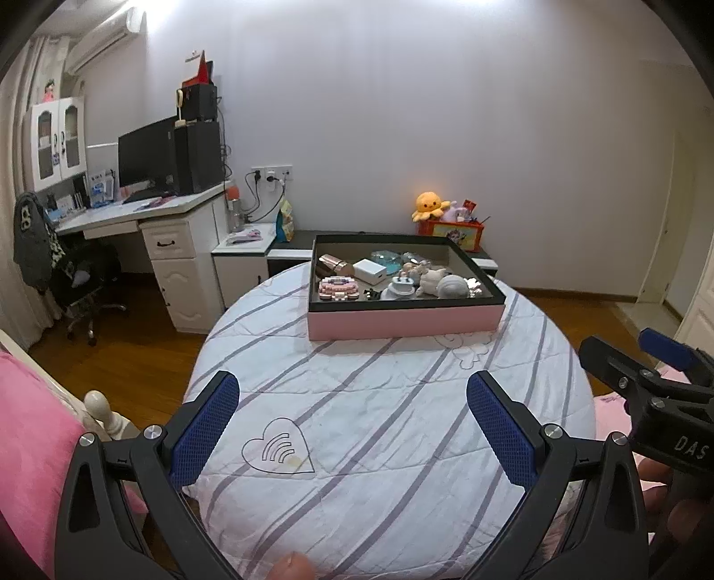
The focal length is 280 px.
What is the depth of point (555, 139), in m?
1.182
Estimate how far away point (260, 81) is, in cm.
111.7
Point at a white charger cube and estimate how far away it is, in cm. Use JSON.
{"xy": [368, 271], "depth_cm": 46.8}
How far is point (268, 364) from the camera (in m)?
0.313
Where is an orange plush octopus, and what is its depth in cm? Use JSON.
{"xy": [429, 206], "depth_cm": 133.0}
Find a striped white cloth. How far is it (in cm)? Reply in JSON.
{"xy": [353, 456], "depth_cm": 22.0}
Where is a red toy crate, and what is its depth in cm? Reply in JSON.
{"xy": [464, 234], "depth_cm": 135.9}
